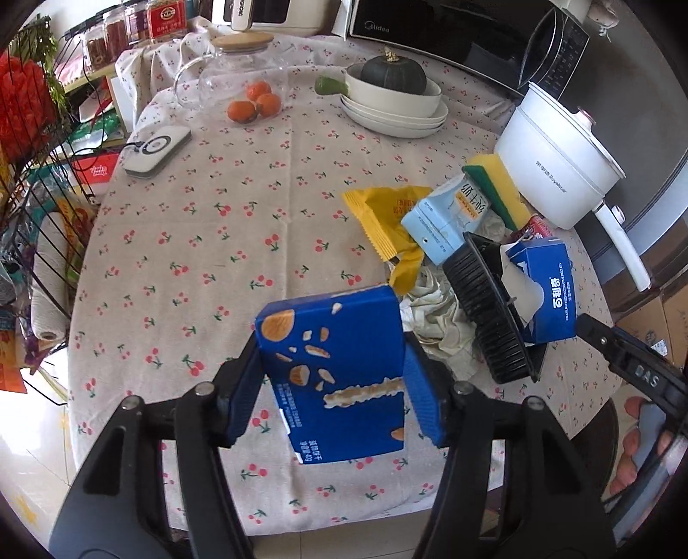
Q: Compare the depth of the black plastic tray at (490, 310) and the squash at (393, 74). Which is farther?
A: squash
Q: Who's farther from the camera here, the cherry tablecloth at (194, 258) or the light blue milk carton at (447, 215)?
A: cherry tablecloth
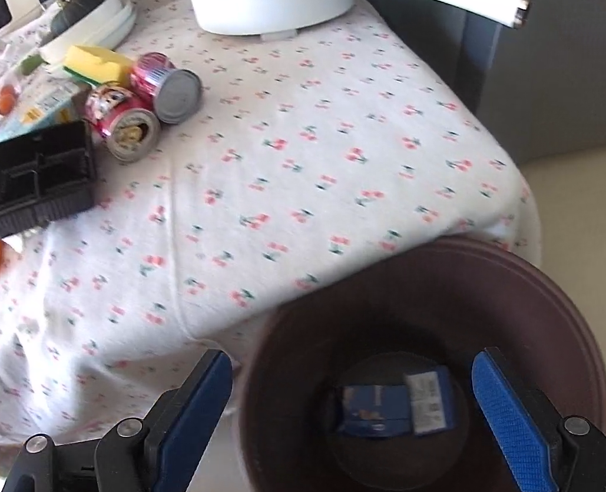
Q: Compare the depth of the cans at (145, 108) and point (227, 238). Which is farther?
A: cans at (145, 108)
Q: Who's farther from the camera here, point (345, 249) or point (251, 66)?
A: point (251, 66)
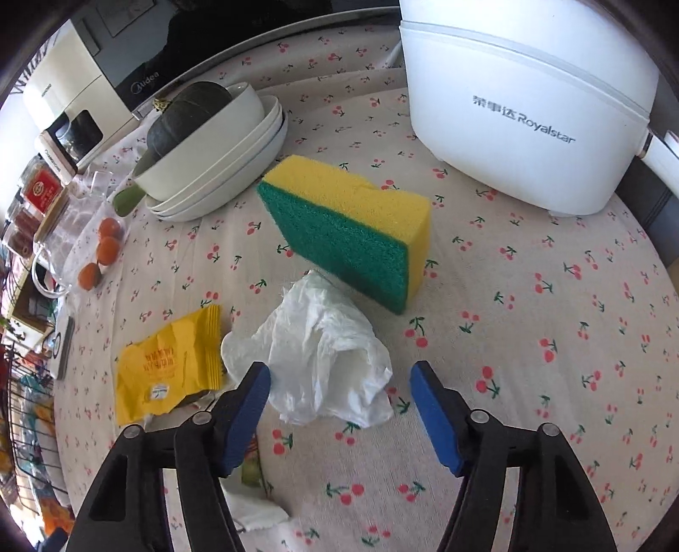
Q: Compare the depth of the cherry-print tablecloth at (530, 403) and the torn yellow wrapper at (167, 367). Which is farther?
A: torn yellow wrapper
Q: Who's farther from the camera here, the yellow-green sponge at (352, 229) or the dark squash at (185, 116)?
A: dark squash
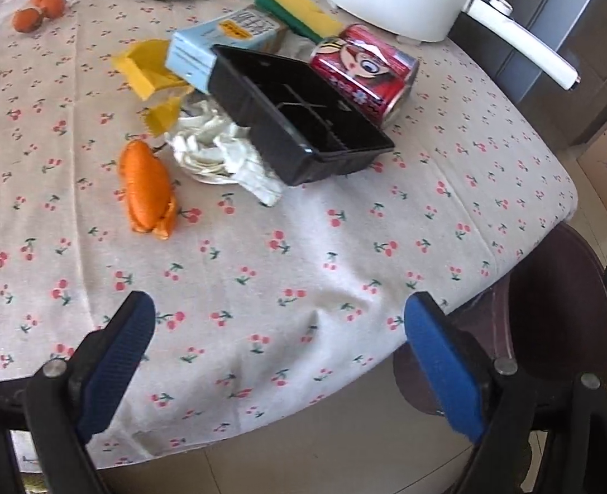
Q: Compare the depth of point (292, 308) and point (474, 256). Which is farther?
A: point (474, 256)
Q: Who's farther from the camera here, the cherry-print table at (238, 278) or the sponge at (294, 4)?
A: sponge
